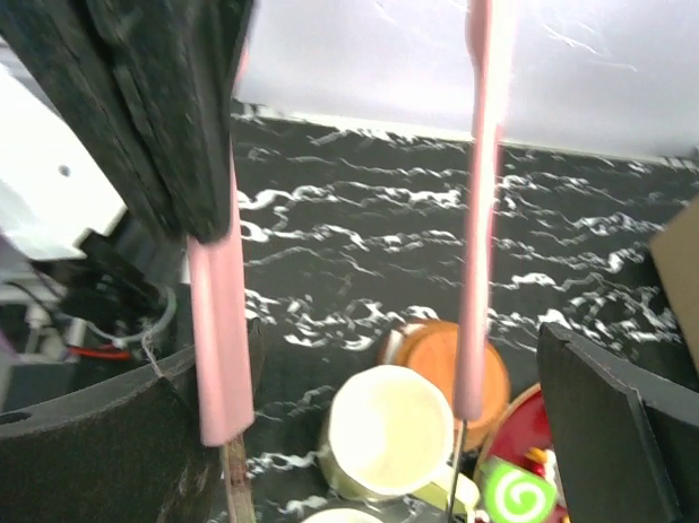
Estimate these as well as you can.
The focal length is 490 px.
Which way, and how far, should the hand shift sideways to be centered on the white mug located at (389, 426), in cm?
Estimate: 1.2 cm to the left.
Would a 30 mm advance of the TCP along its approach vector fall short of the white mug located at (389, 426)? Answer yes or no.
yes
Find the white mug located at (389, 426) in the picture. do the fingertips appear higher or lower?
In the picture, the fingertips appear higher than the white mug located at (389, 426).
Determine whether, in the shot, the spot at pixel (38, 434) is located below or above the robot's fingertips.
The spot at pixel (38, 434) appears below the robot's fingertips in the shot.
